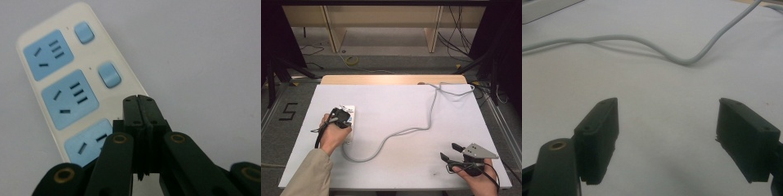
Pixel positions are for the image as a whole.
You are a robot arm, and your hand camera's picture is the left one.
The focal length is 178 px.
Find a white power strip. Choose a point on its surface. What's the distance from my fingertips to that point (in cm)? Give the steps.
Where the fingertips would meet: pixel (138, 109), depth ≈ 11.4 cm
White power strip: pixel (72, 77), depth ≈ 12.9 cm
Forward = object depth - fingertip depth = 12.9 - 11.4 = 1.5 cm
Right of the fingertips ≈ -4.6 cm
Down from the fingertips ≈ -2.3 cm
Total distance = √(forward² + right² + down²) = √(1.5² + (-4.6)² + (-2.3)²) = 5.4 cm
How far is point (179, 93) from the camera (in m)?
0.146
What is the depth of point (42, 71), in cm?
13.5
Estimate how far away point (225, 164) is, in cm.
12.7
